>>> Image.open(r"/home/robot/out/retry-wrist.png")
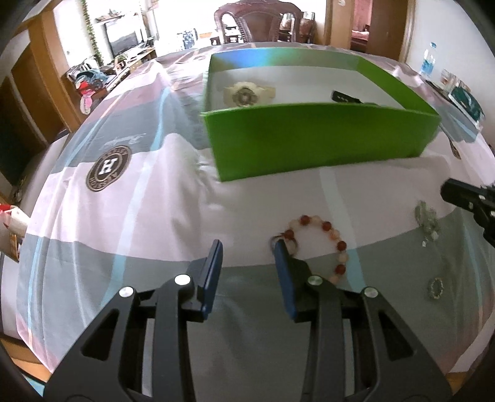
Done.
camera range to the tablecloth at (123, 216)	16.5 centimeters
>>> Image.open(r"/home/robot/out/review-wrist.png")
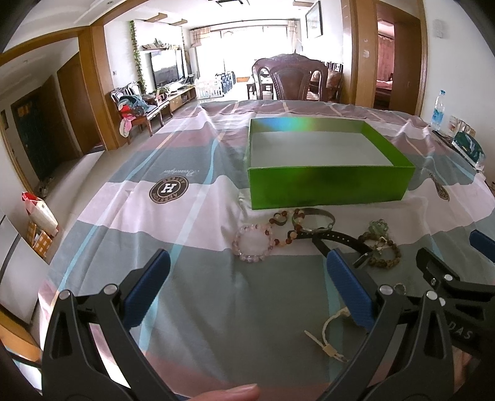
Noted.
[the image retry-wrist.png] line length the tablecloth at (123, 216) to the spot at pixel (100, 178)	8.9 centimeters
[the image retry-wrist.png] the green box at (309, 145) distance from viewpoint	15.2 centimeters
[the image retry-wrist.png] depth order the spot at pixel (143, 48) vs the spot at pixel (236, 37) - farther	the spot at pixel (143, 48)
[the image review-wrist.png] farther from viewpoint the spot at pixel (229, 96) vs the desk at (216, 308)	the spot at pixel (229, 96)
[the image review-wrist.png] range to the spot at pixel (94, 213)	30.8 centimeters
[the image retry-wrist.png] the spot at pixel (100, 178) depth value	19.9 centimeters
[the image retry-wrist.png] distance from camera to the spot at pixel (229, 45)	54.7 centimeters
